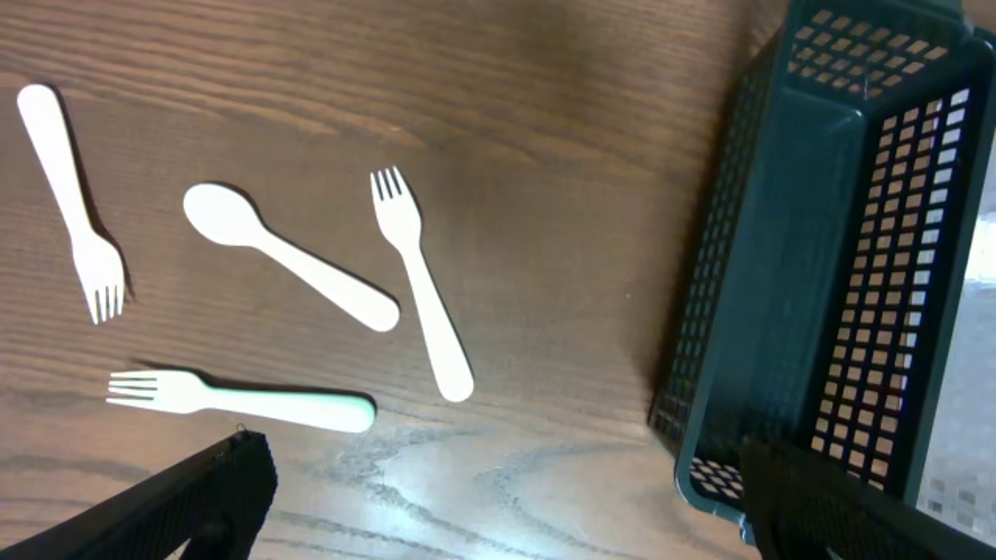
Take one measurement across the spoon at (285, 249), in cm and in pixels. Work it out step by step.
Real size ~ 15.8 cm
Edge pixels: (185, 195), (398, 311)
Size in pixels = sqrt((398 - 185)**2 + (311 - 195)**2) = 243 px
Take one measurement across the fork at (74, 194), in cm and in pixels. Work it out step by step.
Real size ~ 15.6 cm
Edge pixels: (36, 84), (116, 315)
Size in pixels = sqrt((116 - 36)**2 + (315 - 84)**2) = 244 px
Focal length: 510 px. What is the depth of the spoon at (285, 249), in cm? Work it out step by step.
Distance = focal length * real size / size in pixels = 510 * 15.8 / 243 = 33.2 cm
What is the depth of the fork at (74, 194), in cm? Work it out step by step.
Distance = focal length * real size / size in pixels = 510 * 15.6 / 244 = 32.6 cm
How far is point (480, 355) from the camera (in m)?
0.336
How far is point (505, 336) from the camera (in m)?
0.337
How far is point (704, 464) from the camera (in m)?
0.307
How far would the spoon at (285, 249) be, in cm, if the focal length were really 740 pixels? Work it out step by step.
Distance = focal length * real size / size in pixels = 740 * 15.8 / 243 = 48.1 cm
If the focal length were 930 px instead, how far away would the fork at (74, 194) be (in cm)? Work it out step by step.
Distance = focal length * real size / size in pixels = 930 * 15.6 / 244 = 59.5 cm
